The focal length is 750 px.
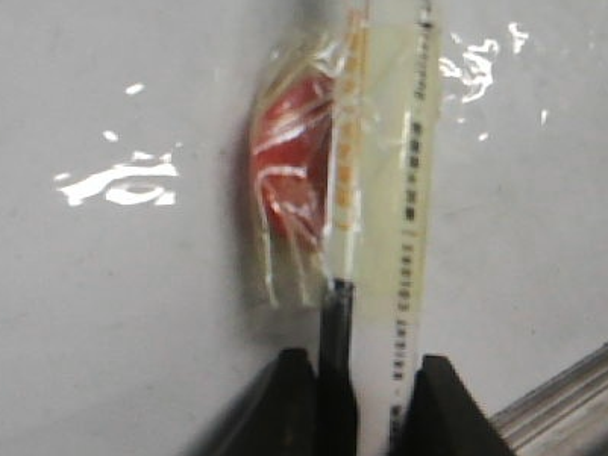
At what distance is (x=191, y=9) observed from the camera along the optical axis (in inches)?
4.66

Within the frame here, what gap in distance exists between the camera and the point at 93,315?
0.12 metres

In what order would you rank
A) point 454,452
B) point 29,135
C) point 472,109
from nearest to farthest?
point 454,452, point 29,135, point 472,109

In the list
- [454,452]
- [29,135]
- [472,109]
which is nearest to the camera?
[454,452]

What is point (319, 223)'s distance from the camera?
0.393 feet

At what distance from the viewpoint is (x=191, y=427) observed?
0.12 meters

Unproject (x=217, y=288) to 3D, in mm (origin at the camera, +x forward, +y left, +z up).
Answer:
(124, 14, -10)

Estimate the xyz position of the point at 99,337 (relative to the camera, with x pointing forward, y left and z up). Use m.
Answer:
(0.116, 0.030, -0.016)

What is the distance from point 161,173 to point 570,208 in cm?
9.5

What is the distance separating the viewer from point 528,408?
0.16 meters

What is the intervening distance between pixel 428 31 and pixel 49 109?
5.5 centimetres

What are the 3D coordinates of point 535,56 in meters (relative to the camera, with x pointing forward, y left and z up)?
(0.157, -0.050, 0.037)

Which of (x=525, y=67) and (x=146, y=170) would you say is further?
(x=525, y=67)

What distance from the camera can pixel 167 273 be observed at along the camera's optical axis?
120 mm

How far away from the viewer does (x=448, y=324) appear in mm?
149

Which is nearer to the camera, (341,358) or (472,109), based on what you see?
(341,358)

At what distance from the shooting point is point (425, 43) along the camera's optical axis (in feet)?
0.32

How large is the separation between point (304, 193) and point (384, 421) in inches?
1.49

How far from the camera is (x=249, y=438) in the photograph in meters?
0.09

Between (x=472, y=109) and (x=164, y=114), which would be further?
(x=472, y=109)

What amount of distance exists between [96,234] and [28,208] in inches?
0.39

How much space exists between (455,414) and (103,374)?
5.4 centimetres
